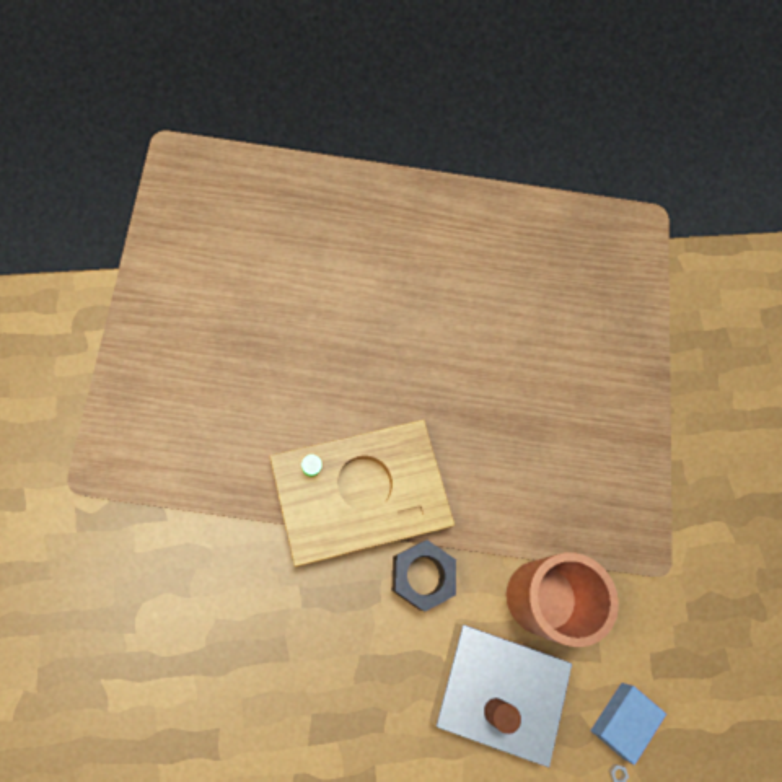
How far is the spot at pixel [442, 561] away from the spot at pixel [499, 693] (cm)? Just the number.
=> 8.5
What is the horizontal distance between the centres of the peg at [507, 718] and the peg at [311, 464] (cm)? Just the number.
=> 18.8
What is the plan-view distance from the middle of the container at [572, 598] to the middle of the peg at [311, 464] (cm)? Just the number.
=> 17.6
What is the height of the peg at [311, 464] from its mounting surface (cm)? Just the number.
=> 1.3
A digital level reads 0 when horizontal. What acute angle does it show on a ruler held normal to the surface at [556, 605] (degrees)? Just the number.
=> 90
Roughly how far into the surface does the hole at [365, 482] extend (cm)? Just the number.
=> 1.3
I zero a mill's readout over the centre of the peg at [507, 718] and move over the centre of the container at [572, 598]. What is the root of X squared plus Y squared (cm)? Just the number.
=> 7.8
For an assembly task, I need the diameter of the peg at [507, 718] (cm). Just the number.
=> 1.6
